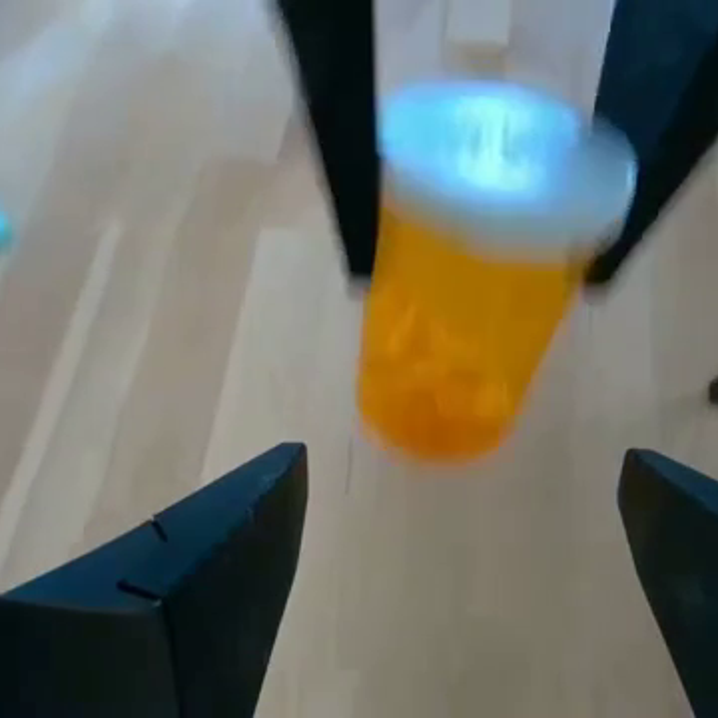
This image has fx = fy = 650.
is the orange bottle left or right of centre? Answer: Right.
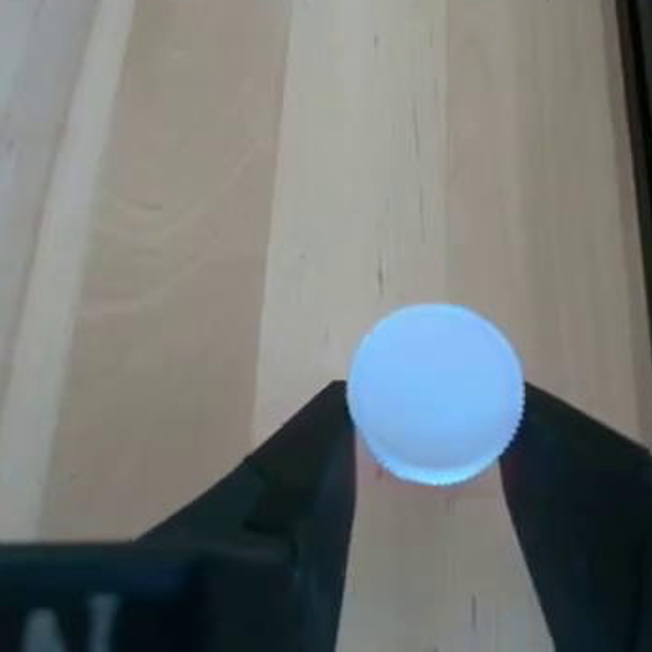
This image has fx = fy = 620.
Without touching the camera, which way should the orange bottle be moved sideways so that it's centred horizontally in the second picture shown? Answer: Left.
